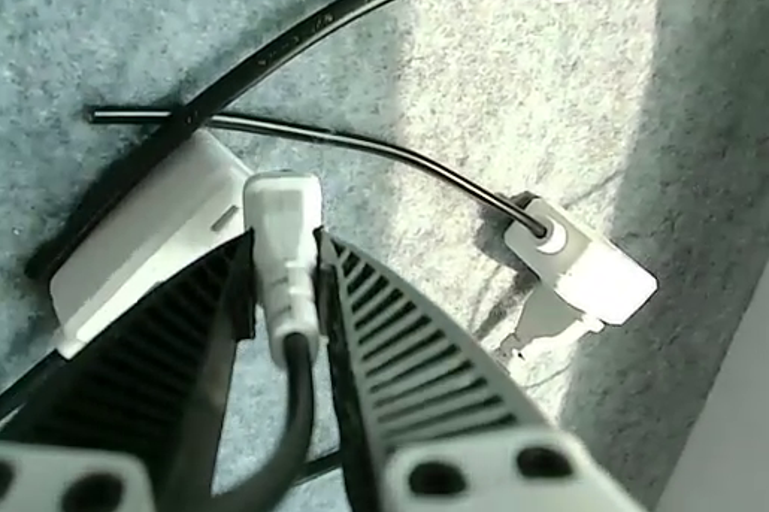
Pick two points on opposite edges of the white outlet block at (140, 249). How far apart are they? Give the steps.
True size ≈ 5.0 cm
Endpoints: (59, 319), (241, 163)
Size in the image = sqrt((241 - 59)^2 + (319 - 163)^2) = 240 px
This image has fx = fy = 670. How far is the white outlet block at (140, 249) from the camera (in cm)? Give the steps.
Depth = focal length * true size / size in the image = 670 * 5.0 / 240 = 14.0 cm
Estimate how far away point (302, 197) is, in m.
0.127
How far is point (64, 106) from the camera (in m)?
0.133
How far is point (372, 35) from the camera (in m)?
0.157
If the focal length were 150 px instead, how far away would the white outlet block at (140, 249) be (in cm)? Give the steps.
Depth = focal length * true size / size in the image = 150 * 5.0 / 240 = 3.1 cm
